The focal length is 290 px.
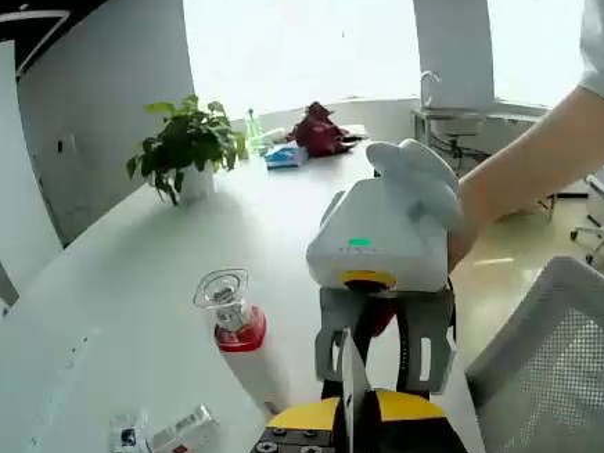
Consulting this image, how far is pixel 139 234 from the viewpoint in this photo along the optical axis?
30.72 inches

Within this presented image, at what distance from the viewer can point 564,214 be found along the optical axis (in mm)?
1894

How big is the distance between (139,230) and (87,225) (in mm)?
2703

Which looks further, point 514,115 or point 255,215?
point 514,115

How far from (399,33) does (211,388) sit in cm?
243.3

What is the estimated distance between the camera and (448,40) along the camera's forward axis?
1.721 meters

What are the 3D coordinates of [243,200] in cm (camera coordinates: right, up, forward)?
(-17.0, 7.7, 83.4)

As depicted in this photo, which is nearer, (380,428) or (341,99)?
(380,428)

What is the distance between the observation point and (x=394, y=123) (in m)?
2.105

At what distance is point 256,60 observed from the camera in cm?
206.6

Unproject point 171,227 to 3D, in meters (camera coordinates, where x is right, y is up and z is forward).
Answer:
(-0.367, 0.004, 0.766)

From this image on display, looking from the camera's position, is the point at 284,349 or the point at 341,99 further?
the point at 341,99

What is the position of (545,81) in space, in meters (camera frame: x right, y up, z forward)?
(2.103, 1.425, 1.720)

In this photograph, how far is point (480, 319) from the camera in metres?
1.225

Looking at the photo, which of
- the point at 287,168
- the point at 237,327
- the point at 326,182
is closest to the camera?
the point at 237,327

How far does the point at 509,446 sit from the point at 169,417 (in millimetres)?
363

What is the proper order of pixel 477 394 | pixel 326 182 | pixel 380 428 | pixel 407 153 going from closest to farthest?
pixel 380 428
pixel 407 153
pixel 477 394
pixel 326 182

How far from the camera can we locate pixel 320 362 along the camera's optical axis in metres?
0.177

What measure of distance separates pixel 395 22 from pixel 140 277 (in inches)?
91.76

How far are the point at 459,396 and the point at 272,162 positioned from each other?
0.979 meters

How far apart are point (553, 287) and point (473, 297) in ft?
4.672

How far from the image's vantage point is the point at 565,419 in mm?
121

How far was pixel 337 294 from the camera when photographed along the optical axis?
0.188 m
